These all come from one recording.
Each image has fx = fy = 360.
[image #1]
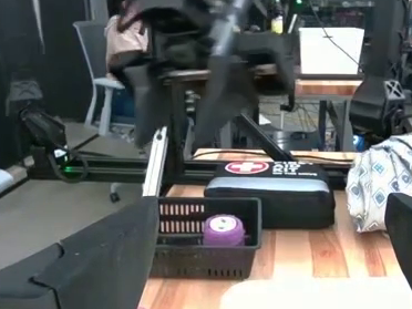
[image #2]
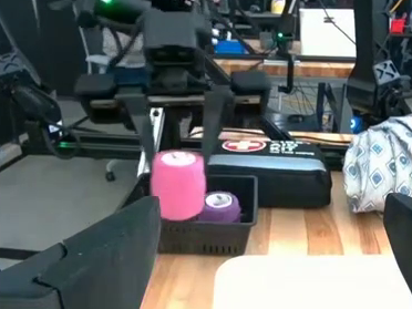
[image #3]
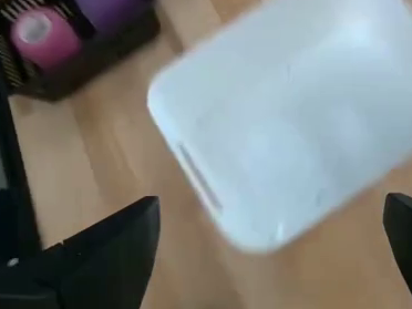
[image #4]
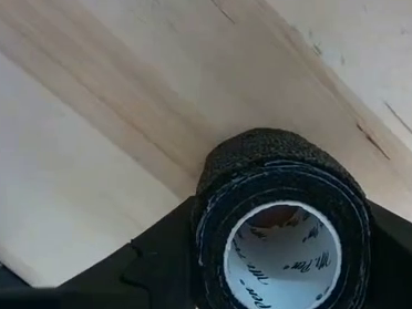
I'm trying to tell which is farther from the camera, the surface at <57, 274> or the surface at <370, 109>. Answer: surface at <57, 274>
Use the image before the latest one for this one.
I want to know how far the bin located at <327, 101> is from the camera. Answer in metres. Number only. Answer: 0.289
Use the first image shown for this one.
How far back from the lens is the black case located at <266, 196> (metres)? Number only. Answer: 0.475
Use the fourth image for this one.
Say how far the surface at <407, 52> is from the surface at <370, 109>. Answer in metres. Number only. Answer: 0.023
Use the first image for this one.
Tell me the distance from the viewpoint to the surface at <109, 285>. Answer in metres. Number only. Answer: 0.078
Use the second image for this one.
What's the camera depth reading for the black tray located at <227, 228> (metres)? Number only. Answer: 0.381
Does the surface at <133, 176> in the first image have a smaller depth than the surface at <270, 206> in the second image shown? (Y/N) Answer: N.
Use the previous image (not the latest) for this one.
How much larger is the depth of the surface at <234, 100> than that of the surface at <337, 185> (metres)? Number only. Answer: 0.050
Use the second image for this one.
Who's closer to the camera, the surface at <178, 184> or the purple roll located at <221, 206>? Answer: surface at <178, 184>
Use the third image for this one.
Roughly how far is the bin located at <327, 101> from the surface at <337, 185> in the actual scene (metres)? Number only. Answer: 0.072
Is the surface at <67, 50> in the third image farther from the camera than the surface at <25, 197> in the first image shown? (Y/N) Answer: N.
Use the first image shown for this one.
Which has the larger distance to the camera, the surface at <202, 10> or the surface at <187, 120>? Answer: surface at <187, 120>
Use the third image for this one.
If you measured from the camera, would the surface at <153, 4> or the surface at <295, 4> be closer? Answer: surface at <295, 4>
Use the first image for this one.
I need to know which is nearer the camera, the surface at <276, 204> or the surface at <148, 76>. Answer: surface at <148, 76>
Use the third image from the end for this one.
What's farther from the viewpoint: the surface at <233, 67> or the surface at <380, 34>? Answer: surface at <233, 67>
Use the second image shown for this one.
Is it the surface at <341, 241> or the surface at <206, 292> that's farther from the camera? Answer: surface at <341, 241>
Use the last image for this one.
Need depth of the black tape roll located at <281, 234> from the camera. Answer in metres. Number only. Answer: 0.125
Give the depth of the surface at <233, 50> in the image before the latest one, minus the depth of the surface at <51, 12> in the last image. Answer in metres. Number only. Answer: 0.130
